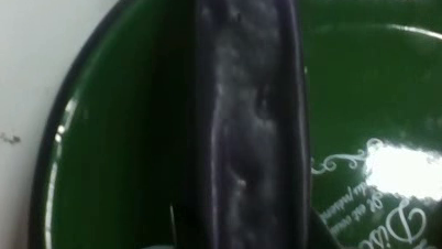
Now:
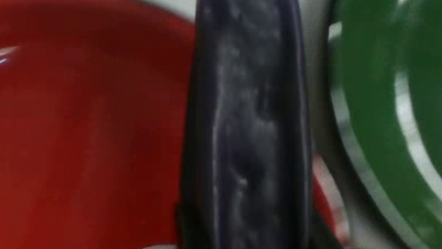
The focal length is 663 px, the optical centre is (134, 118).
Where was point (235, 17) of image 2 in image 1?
moved
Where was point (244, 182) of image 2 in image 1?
moved
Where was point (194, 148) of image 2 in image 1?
moved
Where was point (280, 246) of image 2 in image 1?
moved
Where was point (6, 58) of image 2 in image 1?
out of view
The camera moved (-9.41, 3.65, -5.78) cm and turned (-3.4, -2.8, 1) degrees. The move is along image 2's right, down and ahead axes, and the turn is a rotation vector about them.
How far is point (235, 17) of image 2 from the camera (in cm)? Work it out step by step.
In image 1: it moved, so can't triangulate
Estimated depth ≈ 16.5 cm
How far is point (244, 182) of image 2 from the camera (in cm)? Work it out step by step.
In image 1: it moved, so can't triangulate
Estimated depth ≈ 15.9 cm
